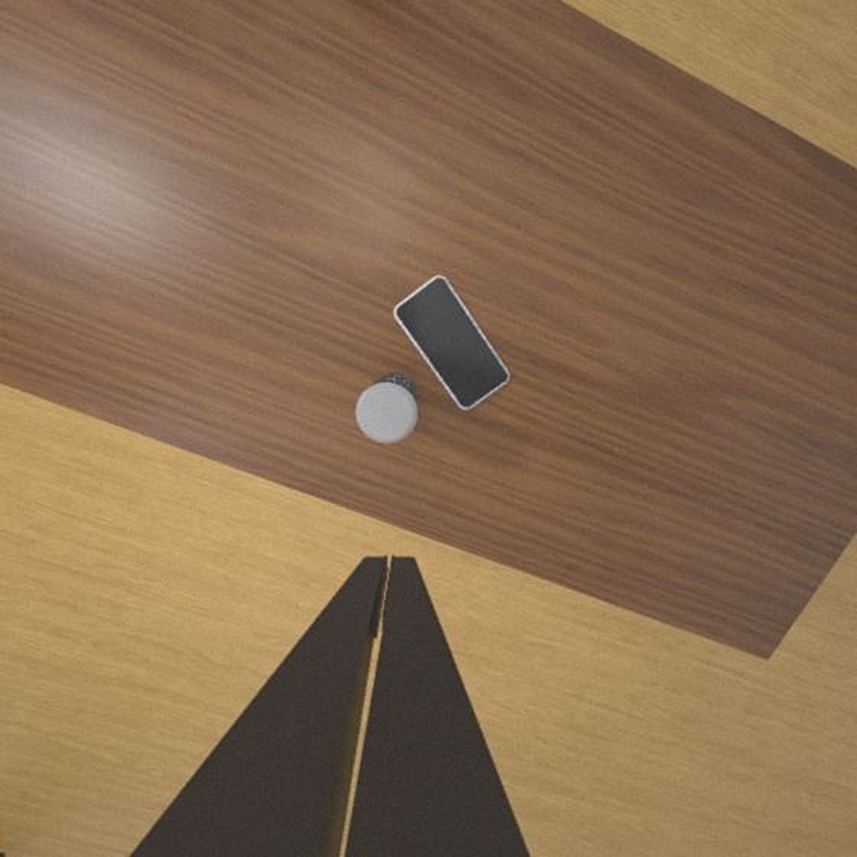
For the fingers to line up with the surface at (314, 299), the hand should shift eleven centimetres left.
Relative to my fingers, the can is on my left.
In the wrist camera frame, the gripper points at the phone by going up.
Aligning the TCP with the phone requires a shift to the right.
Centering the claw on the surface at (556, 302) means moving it sixteen centimetres right and twelve centimetres up.
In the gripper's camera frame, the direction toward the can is up.
